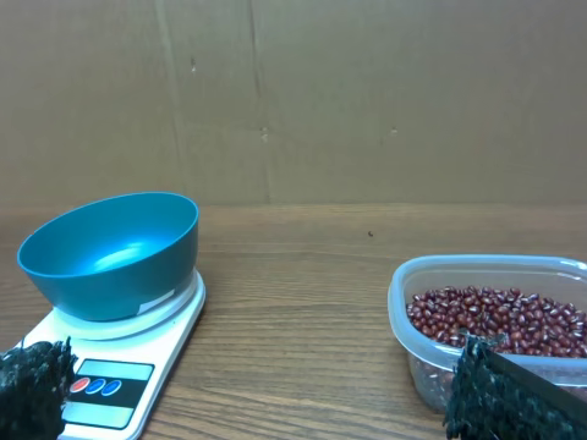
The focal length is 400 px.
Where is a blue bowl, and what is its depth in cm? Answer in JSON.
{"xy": [107, 257], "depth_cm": 44.2}
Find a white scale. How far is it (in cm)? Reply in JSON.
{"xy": [129, 348], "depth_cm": 34.1}
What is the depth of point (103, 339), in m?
0.344
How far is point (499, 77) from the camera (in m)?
0.504
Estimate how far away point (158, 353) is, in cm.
33.4
